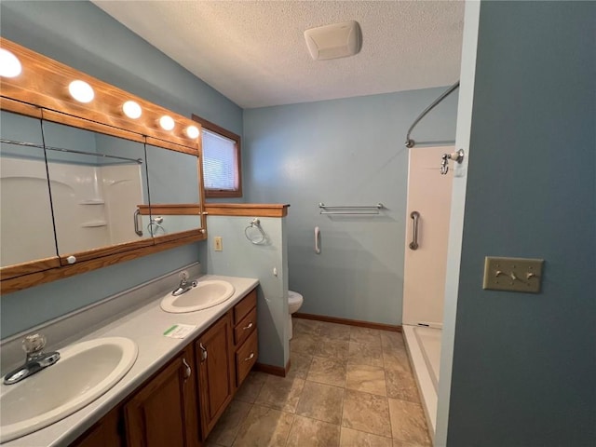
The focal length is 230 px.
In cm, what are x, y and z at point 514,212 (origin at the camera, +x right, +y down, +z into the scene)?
(75, -4, 80)

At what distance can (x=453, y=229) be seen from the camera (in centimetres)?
98

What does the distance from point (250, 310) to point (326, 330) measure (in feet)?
4.20

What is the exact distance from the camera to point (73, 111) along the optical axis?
1109mm

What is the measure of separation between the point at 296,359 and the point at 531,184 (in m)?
2.16

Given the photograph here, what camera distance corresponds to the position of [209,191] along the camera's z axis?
2.30 metres

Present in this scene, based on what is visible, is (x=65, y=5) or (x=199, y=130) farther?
(x=199, y=130)

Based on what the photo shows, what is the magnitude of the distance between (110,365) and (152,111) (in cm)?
148

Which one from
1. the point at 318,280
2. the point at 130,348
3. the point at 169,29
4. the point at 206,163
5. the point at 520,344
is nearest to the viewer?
the point at 520,344

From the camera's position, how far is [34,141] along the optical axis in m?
1.00

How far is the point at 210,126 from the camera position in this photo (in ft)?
7.48

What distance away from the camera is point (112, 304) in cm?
130

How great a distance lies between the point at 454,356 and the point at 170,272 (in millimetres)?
1786

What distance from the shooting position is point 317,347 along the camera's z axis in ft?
7.76

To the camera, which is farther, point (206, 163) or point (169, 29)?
point (206, 163)

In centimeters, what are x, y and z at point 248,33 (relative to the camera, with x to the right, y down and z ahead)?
(-33, -126, 153)

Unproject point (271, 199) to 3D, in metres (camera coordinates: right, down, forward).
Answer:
(-0.33, -0.30, 2.90)

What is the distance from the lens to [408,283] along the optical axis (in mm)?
2568

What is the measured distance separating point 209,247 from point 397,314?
2.18 m

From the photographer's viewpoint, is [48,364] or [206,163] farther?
[206,163]

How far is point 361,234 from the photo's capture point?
265 centimetres

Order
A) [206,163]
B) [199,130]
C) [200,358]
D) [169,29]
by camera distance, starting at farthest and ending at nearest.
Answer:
[206,163]
[199,130]
[169,29]
[200,358]

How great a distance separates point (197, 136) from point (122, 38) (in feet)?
2.27
